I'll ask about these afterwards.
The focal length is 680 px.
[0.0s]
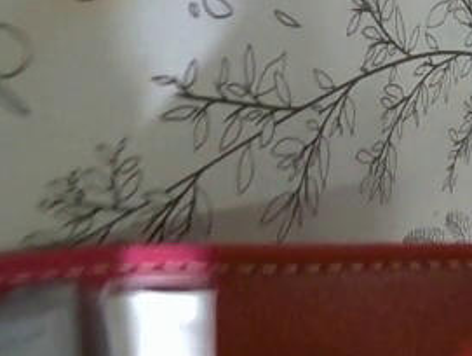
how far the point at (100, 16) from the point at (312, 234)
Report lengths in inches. approx. 2.1 in
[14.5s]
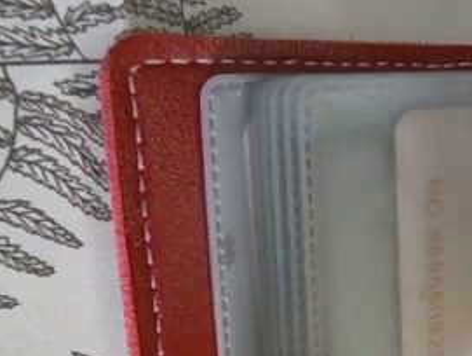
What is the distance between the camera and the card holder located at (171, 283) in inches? approx. 3.5 in
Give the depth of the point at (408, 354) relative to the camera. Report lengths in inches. approx. 3.5 in
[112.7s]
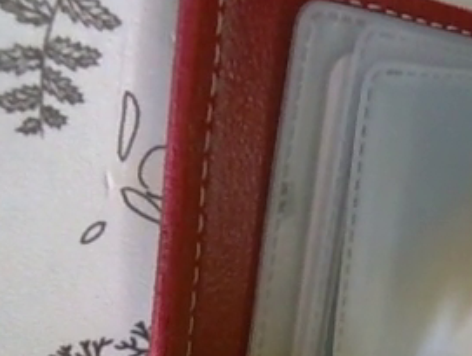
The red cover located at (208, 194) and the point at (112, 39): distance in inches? approx. 0.7 in
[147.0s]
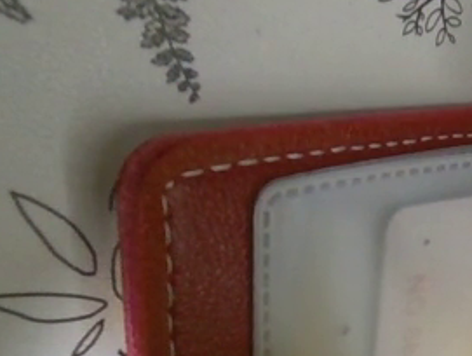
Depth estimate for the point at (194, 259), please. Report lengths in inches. approx. 2.6 in
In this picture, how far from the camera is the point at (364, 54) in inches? approx. 3.1 in
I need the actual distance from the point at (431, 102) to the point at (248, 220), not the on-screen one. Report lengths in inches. approx. 1.3 in
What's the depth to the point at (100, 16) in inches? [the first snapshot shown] approx. 3.4 in
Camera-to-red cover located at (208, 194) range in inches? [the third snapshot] approx. 3.1 in
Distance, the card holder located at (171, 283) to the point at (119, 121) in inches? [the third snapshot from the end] approx. 0.8 in
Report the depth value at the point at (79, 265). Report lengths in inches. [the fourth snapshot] approx. 2.6 in
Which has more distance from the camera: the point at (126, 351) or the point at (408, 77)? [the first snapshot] the point at (408, 77)
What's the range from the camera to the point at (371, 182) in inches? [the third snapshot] approx. 3.6 in
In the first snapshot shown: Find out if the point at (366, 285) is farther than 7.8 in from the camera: no
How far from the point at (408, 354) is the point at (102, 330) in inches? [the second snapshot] approx. 1.6 in
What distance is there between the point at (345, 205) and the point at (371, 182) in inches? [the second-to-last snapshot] approx. 0.2 in
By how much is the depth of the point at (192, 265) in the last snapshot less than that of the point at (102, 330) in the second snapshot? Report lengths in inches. 1.0 in
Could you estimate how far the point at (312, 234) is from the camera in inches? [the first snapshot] approx. 4.8 in
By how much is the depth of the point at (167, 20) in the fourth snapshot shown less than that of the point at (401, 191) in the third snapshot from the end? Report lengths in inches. 0.9 in
